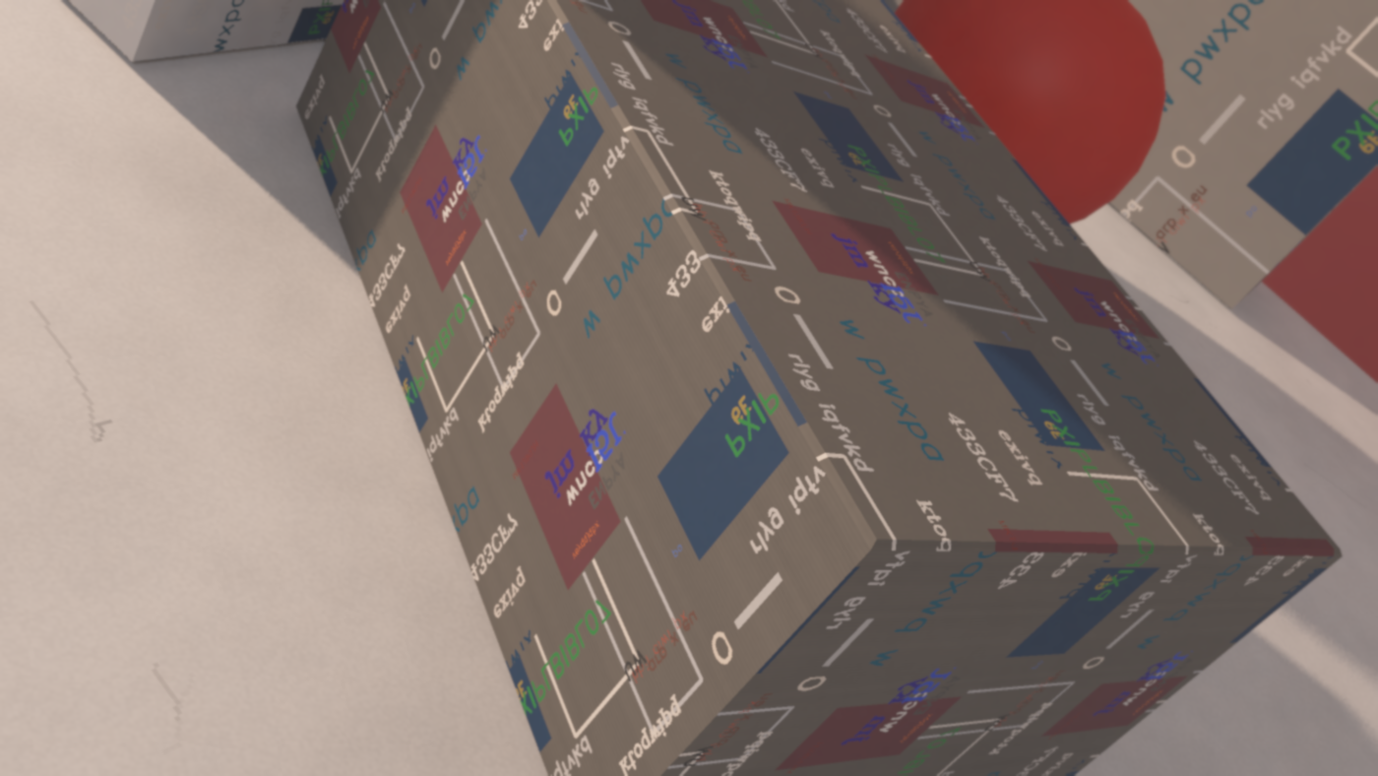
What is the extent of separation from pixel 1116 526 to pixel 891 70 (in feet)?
0.380

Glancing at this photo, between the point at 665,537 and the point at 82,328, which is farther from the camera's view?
the point at 82,328

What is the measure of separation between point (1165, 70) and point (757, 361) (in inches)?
14.94

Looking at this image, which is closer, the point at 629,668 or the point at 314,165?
the point at 629,668

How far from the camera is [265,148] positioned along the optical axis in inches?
9.82

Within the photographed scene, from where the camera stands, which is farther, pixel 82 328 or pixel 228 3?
pixel 228 3

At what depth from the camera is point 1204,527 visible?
0.187m

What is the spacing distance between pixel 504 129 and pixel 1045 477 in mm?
93

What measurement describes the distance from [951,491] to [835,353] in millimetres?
22

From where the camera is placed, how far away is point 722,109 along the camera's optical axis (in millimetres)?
201

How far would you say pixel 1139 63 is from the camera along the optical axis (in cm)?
36.5

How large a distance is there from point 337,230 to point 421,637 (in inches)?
3.42

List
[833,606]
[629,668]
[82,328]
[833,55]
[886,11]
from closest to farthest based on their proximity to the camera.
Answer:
[833,606] < [629,668] < [82,328] < [833,55] < [886,11]

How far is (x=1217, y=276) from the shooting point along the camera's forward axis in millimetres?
491

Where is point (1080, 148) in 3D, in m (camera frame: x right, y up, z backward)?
(0.103, 0.063, -0.363)

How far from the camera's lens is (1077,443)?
7.25 inches

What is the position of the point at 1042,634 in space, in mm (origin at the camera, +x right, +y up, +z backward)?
(46, -32, -180)

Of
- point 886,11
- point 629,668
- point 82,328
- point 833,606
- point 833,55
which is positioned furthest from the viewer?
point 886,11

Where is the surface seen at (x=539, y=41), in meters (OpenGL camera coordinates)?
(-0.021, 0.050, -0.198)

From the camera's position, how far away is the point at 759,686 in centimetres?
15.6

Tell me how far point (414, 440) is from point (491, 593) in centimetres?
3.2

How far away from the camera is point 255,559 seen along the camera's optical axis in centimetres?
18.2

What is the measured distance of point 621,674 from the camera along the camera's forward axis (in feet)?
0.561
